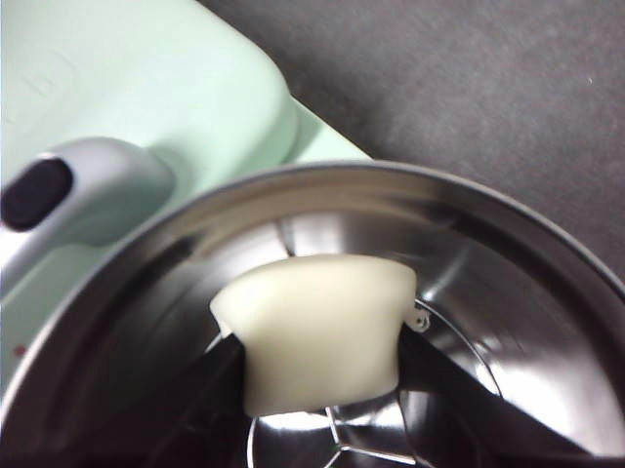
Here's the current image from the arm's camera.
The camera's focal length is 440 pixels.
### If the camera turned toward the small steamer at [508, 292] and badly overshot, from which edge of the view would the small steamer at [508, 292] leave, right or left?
Left.

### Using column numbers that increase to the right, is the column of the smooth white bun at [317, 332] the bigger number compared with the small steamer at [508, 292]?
No.

